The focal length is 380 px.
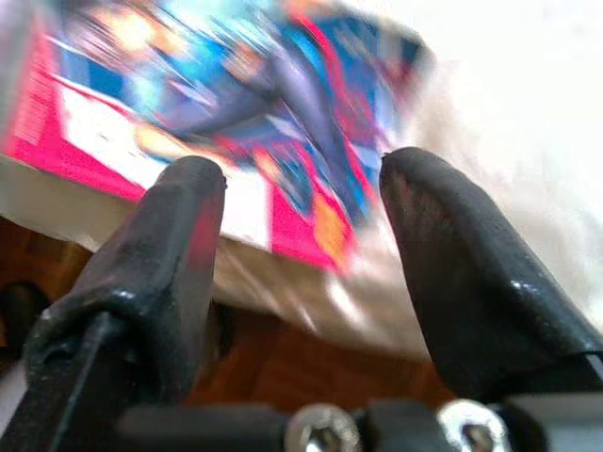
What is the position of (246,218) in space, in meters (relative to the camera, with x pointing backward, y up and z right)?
(-0.230, 0.003, -0.031)

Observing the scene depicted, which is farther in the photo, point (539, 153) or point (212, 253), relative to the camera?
point (539, 153)

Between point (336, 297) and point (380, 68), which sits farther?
point (336, 297)

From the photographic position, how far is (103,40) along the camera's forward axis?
0.218m

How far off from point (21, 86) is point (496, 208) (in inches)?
10.00

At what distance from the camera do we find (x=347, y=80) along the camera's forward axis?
0.229m

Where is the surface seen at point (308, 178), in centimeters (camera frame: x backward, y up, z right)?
(-23.1, 2.7, 0.6)

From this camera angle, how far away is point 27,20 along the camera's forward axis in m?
0.213

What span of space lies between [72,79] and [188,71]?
0.220 ft

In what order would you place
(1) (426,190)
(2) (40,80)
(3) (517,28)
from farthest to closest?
(3) (517,28) → (2) (40,80) → (1) (426,190)

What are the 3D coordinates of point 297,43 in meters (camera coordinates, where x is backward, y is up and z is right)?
(-0.222, 0.107, 0.000)

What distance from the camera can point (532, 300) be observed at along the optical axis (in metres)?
0.056

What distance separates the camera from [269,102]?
0.225 meters

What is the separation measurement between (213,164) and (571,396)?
8.1cm

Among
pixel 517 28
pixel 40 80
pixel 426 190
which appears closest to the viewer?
pixel 426 190

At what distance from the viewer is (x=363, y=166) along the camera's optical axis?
235 millimetres

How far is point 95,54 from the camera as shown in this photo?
21.8 cm

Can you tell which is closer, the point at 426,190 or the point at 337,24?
the point at 426,190

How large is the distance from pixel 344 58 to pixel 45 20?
17.2cm

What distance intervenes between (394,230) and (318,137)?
146 millimetres

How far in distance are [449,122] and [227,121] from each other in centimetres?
14.5

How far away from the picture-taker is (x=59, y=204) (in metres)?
0.254

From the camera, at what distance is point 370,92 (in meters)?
0.235
